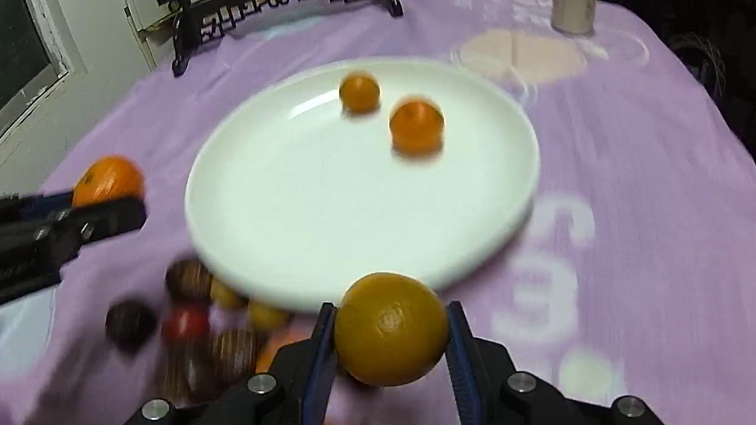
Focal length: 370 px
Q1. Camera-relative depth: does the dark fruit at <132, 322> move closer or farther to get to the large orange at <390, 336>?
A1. closer

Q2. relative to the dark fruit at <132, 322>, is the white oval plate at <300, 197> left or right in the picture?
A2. right

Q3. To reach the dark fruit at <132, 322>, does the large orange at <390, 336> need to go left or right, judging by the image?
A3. left

